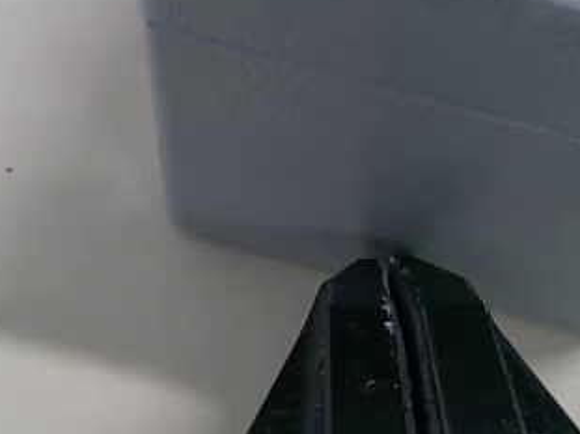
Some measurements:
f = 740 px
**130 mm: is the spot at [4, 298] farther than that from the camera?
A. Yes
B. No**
B

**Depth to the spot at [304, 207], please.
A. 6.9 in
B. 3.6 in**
B

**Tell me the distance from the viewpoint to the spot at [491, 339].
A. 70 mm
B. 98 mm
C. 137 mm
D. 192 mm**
A

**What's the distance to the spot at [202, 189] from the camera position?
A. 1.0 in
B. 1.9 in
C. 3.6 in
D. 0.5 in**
C

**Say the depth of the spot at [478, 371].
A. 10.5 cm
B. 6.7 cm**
B

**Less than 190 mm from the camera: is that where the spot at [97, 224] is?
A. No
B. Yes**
B

